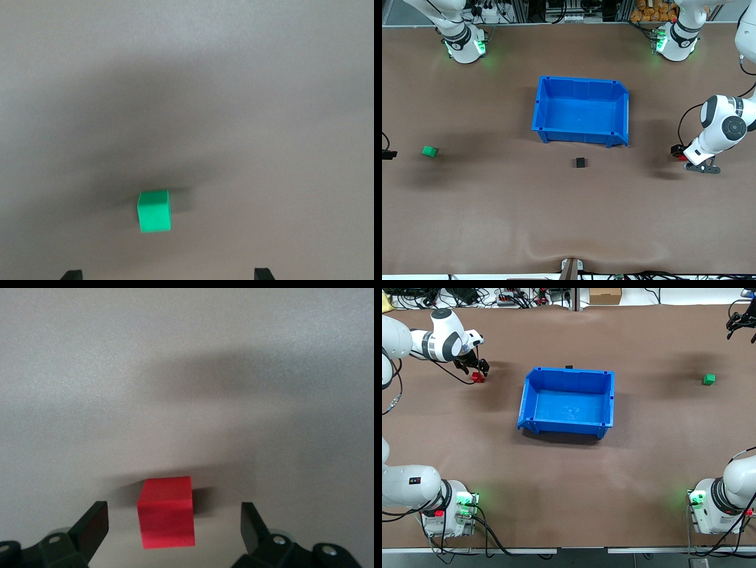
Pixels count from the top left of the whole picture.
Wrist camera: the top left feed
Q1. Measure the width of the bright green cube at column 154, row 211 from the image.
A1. 1.5 inches.

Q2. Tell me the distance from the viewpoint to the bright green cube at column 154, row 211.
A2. 13.2 inches.

